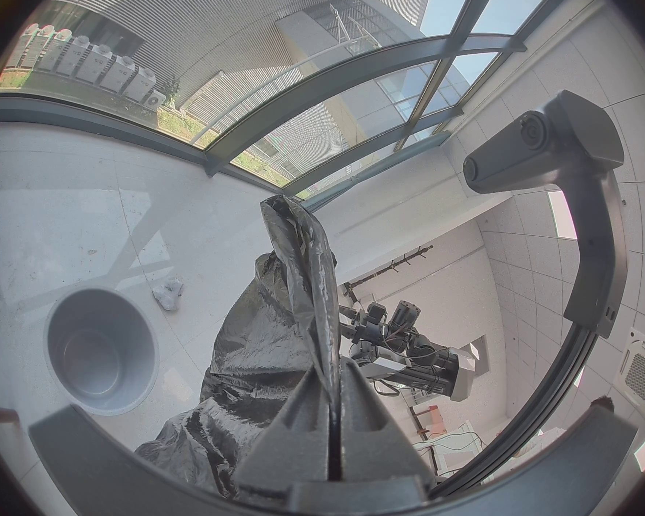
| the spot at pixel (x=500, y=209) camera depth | 2.22 m. |
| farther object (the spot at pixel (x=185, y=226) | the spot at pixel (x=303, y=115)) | The spot at pixel (x=303, y=115). |
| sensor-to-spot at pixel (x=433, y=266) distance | 3.17 m. |
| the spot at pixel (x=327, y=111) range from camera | 1.38 m. |
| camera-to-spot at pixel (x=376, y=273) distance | 3.34 m. |
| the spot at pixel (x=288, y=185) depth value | 2.41 m. |
